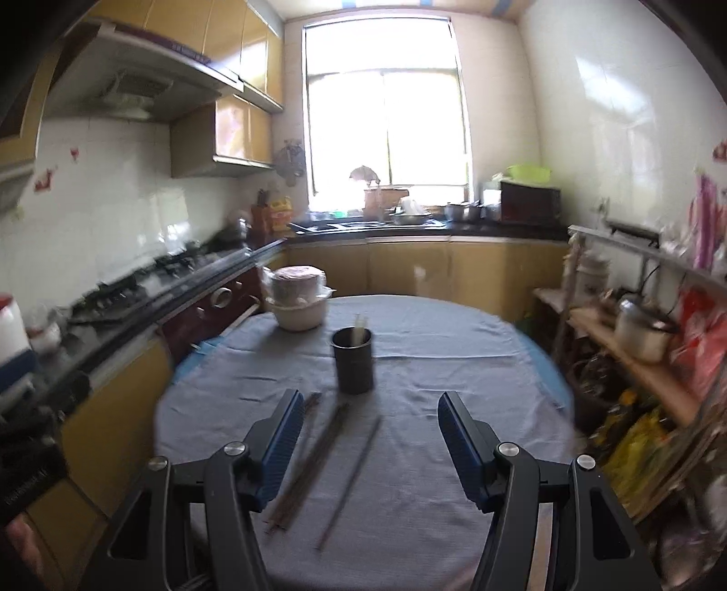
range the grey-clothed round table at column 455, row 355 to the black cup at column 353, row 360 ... 25.0 centimeters.
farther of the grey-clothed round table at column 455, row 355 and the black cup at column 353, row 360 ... The grey-clothed round table.
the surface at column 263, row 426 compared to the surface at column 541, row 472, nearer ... The surface at column 541, row 472.
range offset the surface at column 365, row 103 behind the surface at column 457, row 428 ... 146.5 centimeters.
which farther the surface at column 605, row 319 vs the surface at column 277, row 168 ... The surface at column 277, row 168.
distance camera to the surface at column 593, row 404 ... 66.2 centimeters.
